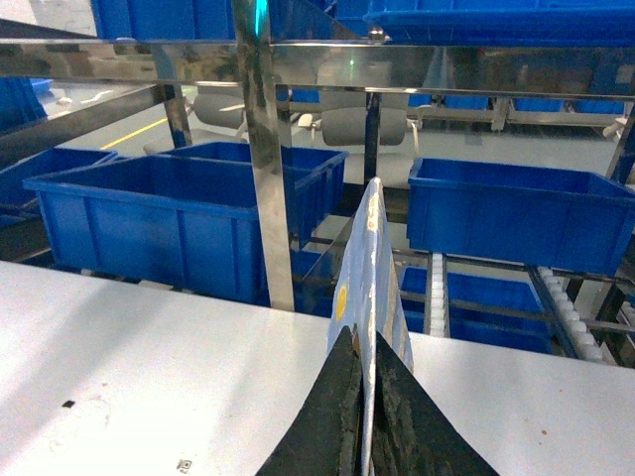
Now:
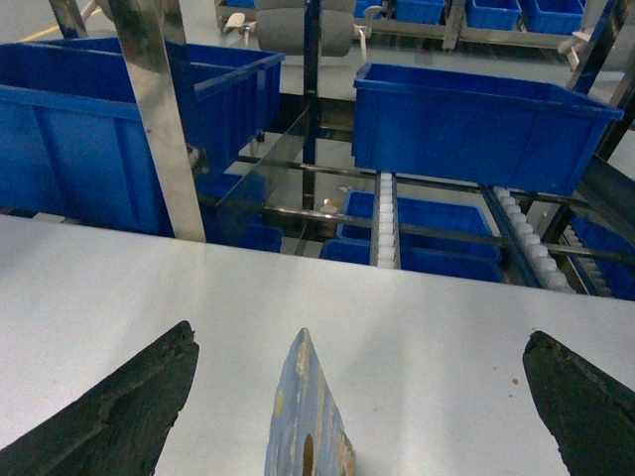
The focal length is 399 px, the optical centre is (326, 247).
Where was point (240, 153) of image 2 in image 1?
[312, 234]
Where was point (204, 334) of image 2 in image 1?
[297, 382]
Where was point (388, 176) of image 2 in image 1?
[439, 256]
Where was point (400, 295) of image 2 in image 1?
[448, 358]
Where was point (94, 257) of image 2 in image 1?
[213, 320]
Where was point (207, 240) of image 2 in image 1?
[295, 310]
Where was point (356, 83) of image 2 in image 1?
[410, 180]
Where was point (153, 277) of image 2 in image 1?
[256, 337]
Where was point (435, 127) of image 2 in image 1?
[480, 215]
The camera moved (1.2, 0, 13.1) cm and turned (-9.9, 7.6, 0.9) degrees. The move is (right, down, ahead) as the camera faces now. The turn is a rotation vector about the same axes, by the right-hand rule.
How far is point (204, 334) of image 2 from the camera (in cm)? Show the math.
Same point in image 1: (297, 382)
Lens distortion: small
With the camera's turn undone = (297, 382) rotated by (9.9, -7.6, -0.9) degrees = (247, 311)
Disparity in x = 247 - 204 = 43 px
Pixels from centre = 247 - 326 = -79 px
Depth = (focal length · move right - pixels from centre · move ahead) / disparity = (399 · 1.2 - (-79) · 13.1) / 43 = (478.8 - (-1034.9)) / 43 = 1513.7 / 43 = 35.2 cm
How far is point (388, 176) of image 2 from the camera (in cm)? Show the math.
Same point in image 1: (439, 256)
Lens distortion: small
With the camera's turn undone = (439, 256) rotated by (9.9, -7.6, -0.9) degrees = (384, 186)
Disparity in y = 186 - 176 = 10 px
Pixels from centre = 186 - 247 = -61 px
Depth = (focal length · move down - pixels from centre · move ahead) / disparity = (399 · 0 - (-61) · 13.1) / 10 = (0 - (-799.1)) / 10 = 799.1 / 10 = 79.9 cm
